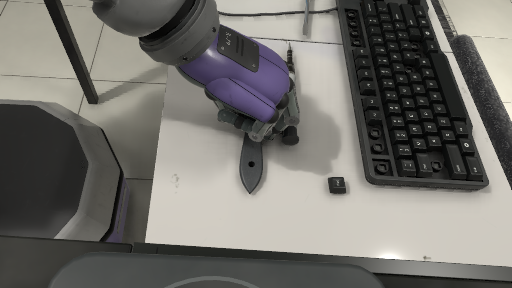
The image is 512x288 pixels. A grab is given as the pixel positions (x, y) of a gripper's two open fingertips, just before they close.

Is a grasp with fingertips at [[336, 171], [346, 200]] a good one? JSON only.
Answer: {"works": true}

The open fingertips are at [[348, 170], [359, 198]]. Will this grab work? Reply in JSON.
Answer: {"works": false, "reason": "misses"}

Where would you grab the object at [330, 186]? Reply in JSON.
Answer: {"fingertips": [[318, 186], [353, 186]]}

